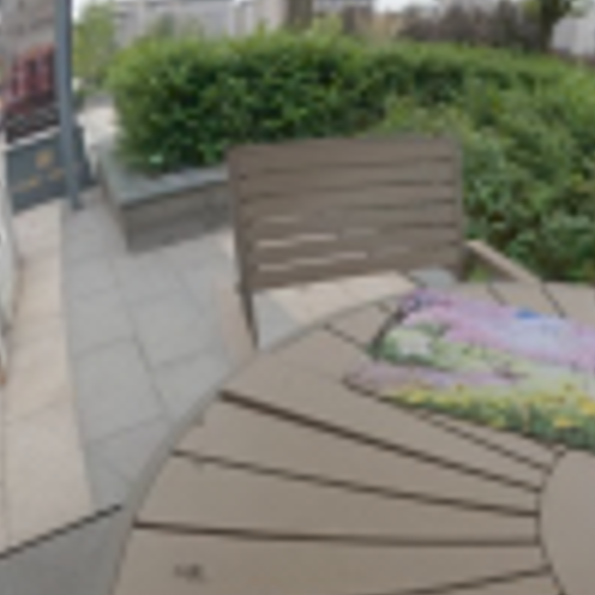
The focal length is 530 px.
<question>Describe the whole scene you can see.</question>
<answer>You are looking over a brownish slatted table outdoors, with a colourful floral item on its right side and a slatted chair behind it. Grey and beige paving runs along the left, where there is a dark upright post. Leafy green bushes fill much of the background.</answer>
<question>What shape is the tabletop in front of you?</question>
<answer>The tabletop looks round, with a curved outer edge.</answer>
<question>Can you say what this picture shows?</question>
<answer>It shows an outdoor seating spot with a slatted table, a chair and a colourful flower-patterned item lying on the table.</answer>
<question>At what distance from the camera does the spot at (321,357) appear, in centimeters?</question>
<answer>approximately 51.4 cm</answer>
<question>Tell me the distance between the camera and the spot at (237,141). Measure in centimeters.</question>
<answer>approximately 337.7 cm</answer>
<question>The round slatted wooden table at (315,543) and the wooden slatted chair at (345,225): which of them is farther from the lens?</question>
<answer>the wooden slatted chair</answer>
